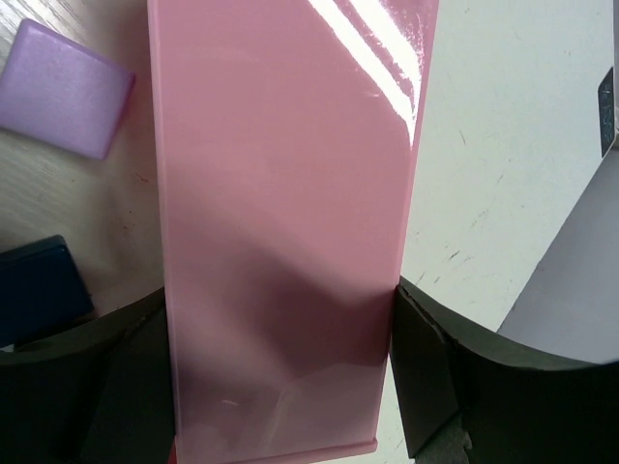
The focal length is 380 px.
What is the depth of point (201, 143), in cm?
9.1
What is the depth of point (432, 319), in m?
0.096
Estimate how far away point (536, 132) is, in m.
0.339
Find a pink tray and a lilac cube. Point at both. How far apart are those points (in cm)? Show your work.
Pink tray: pixel (288, 101), depth ≈ 9.3 cm
Lilac cube: pixel (63, 94), depth ≈ 10.6 cm
Difference in the image plane ≈ 6.5 cm
Depth difference = 10.6 − 9.3 = 1.3 cm
Total distance = √(difference in the image plane² + depth difference²) = √(6.5² + 1.3²) = 6.6 cm
